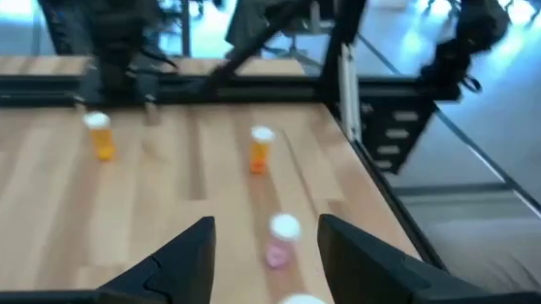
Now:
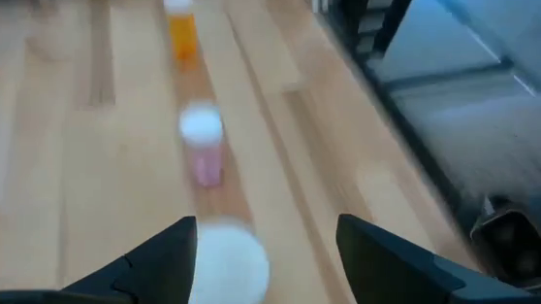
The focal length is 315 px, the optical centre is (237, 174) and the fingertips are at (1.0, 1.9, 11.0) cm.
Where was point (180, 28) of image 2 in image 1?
[258, 151]
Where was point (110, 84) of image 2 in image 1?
[202, 182]
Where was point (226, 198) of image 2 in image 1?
[288, 277]
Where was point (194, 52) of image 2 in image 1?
[264, 168]
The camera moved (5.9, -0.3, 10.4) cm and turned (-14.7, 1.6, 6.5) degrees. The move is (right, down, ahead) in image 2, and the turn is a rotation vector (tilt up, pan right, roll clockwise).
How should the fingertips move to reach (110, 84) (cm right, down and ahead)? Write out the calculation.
Same point in image 1: (202, 182)
Lens distortion: small
Without the rotation = (202, 182) rotated by (14.7, -1.6, -6.5) degrees = (189, 105)
Parallax in x = 189 - 110 = 79 px
Pixels from centre = 189 - 237 = -48 px
Depth = (focal length × move right - pixels from centre × move ahead) / parallax = (315 × 5.9 - (-48) × 10.4) / 79 = (1858.5 - (-499.2)) / 79 = 2357.7 / 79 = 29.8 cm
Right of the camera ≈ -12.2 cm
Down from the camera ≈ -8.7 cm
Offset = (right, down, depth) - fingertips = (-12.2, -8.7, 29.8) - (1.0, 1.9, 11.0) = (-13.2, -10.6, 18.8) cm
Between the fingers? no
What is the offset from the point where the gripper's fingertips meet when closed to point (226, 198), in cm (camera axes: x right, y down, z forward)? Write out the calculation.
Same point in image 1: (288, 277)
Lens distortion: small
Without the rotation = (288, 277) rotated by (14.7, -1.6, -6.5) degrees = (283, 187)
Parallax in x = 283 - 226 = 57 px
Pixels from centre = 283 - 237 = 46 px
Depth = (focal length × move right - pixels from centre × move ahead) / parallax = (315 × 5.9 - 46 × 10.4) / 57 = (1858.5 - 478.4) / 57 = 1380.1 / 57 = 24.2 cm
Right of the camera = (x - centre x) × depth / focal length = (226 - 237) × 24.2 / 315 = -0.8 cm
Down from the camera = (y - centre y) × depth / focal length = (198 - 174) × 24.2 / 315 = 1.8 cm
Offset = (right, down, depth) - fingertips = (-0.8, 1.8, 24.2) - (1.0, 1.9, 11.0) = (-1.8, -0.1, 13.2) cm
Between the fingers? no
